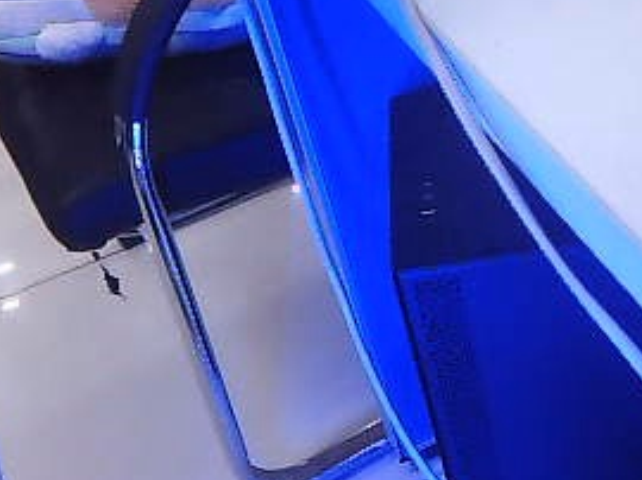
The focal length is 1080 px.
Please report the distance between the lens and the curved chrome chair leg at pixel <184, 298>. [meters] The curved chrome chair leg at pixel <184, 298> sits about 1.000 meters away.
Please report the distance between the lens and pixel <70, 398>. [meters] Pixel <70, 398> sits about 1.438 meters away.
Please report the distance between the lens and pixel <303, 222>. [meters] Pixel <303, 222> sits about 1.606 meters away.
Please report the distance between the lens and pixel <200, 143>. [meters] Pixel <200, 143> sits about 0.957 meters away.
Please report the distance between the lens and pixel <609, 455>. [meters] Pixel <609, 455> sits about 0.876 meters away.
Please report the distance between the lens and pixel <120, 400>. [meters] Pixel <120, 400> sits about 1.416 meters away.
